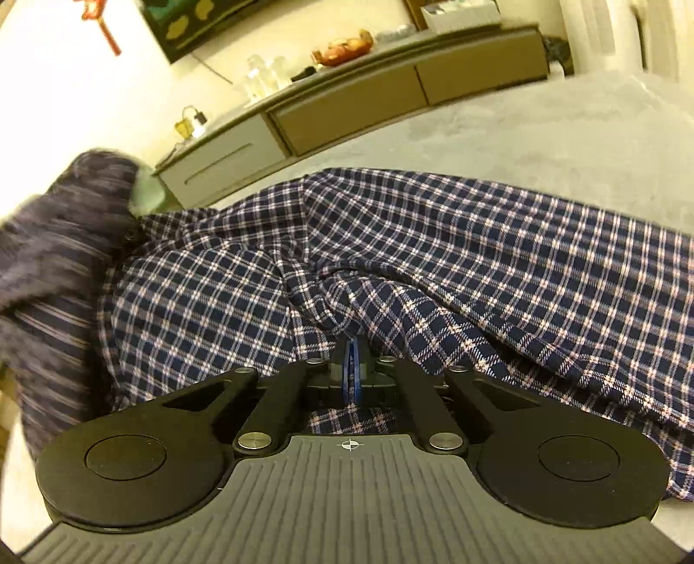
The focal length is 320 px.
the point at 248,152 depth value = 1.21 m
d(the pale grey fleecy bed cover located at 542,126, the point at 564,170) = 0.08 m
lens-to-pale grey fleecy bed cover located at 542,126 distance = 0.23 m
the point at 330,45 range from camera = 1.15 m
